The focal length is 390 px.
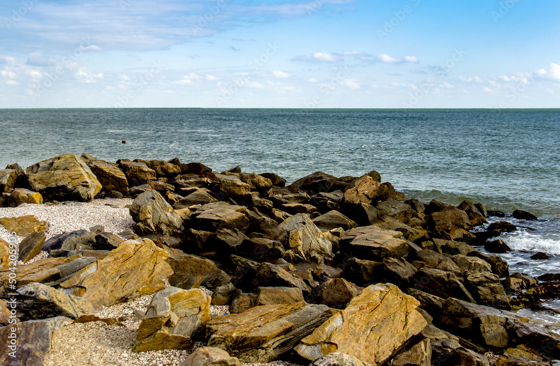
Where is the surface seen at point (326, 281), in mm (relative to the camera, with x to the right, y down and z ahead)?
(1122, 2394, 9555)

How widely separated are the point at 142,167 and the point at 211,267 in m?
12.0

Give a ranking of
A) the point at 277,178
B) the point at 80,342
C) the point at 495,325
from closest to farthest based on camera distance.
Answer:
the point at 80,342, the point at 495,325, the point at 277,178

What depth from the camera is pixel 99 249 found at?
35.6 feet

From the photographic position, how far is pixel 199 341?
710cm

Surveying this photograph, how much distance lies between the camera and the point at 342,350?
6.94 metres

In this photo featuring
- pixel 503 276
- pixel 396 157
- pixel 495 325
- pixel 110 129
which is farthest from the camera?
pixel 110 129

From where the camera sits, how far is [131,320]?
7.74 meters

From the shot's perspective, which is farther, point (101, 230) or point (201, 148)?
point (201, 148)

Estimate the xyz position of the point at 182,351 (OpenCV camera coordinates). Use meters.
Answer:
(-1.68, 2.88, 6.75)

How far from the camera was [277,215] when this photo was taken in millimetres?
15102

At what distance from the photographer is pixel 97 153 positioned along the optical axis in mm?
40781

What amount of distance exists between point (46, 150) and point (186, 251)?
3700cm

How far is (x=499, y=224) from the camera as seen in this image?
18.0 m

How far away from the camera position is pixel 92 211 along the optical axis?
14.4 metres

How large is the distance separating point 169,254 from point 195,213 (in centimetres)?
371

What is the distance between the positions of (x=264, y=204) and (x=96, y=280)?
8.71 metres

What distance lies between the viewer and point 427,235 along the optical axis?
15.9m

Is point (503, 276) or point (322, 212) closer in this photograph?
point (503, 276)

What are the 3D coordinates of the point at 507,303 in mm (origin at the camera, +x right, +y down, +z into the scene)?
(6077, 3214, 10500)

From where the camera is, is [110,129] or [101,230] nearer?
[101,230]

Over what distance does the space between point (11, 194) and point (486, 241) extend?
19.1m

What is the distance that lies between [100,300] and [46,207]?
26.6ft
